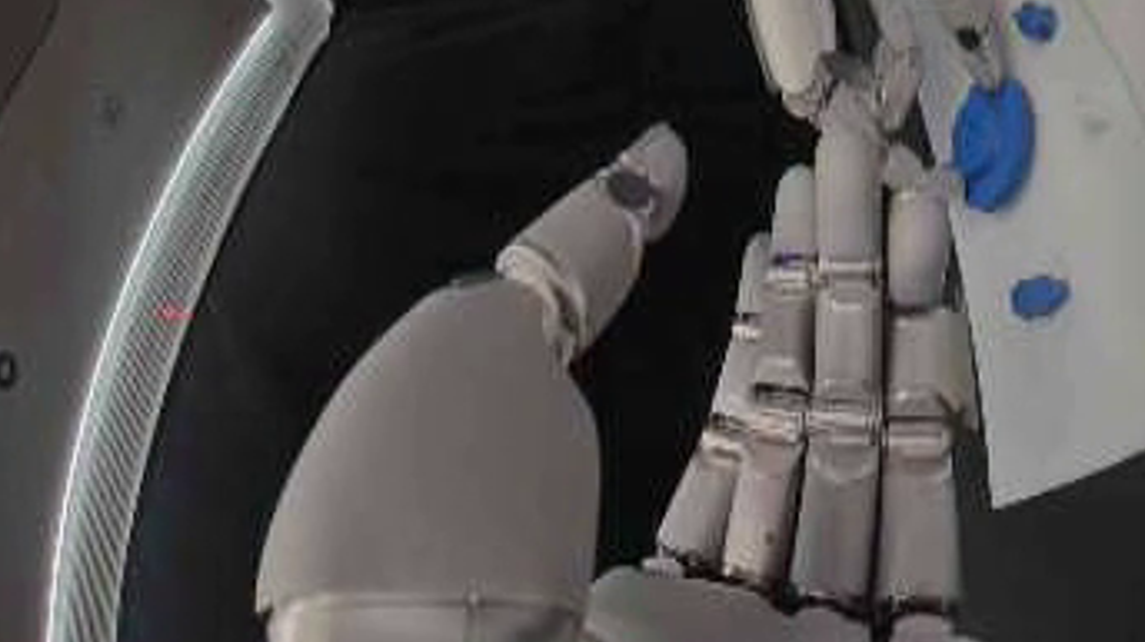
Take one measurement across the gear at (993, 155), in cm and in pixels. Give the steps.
Actual size ≈ 5.0 cm
Edges: (993, 91), (993, 211)
Apparent size = 211 - 91 = 120 px
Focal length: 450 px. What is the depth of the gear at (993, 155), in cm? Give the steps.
Distance = focal length · actual size / apparent size = 450 · 5.0 / 120 = 18.8 cm
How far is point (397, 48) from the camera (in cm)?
124.2
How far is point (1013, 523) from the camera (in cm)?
18.0
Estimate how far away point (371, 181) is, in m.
1.017
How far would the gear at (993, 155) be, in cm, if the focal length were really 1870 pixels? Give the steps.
Distance = focal length · actual size / apparent size = 1870 · 5.0 / 120 = 77.9 cm
